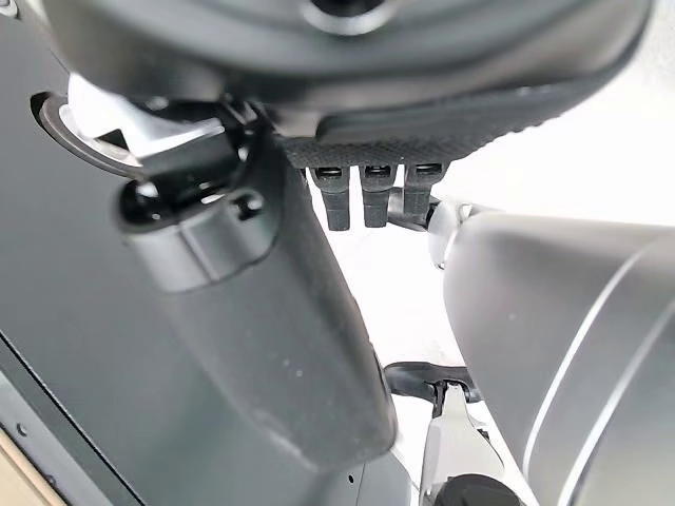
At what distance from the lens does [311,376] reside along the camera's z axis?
0.075 meters

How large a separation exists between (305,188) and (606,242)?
0.115m

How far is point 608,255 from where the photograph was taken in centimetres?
10.5

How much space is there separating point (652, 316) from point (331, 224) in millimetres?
139

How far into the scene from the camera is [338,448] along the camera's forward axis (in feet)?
0.285

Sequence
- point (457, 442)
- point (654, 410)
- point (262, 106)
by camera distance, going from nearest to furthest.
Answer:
point (262, 106)
point (654, 410)
point (457, 442)

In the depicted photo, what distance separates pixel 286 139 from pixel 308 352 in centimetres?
4.8

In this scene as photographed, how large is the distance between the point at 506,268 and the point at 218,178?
0.342 feet

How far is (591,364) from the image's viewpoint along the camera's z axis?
11.2 centimetres

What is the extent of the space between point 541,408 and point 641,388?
1.50 inches

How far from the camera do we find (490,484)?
1.091ft

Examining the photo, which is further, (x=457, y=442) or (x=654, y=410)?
(x=457, y=442)

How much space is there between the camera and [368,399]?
0.085m

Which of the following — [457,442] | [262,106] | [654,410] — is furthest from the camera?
[457,442]

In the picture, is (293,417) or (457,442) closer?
(293,417)

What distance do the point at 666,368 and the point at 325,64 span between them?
0.414 feet

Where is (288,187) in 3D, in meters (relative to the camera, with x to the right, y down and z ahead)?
(-0.010, -0.015, 0.065)

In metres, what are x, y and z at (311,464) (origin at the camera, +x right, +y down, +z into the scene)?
(-0.007, 0.056, 0.088)

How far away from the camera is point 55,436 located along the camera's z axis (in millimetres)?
267

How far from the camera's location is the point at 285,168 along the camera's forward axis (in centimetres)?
6.5

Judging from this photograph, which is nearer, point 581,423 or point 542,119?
point 542,119

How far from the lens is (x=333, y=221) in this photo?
0.180 metres

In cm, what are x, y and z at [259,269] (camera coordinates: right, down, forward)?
(-1.5, 0.1, 6.0)
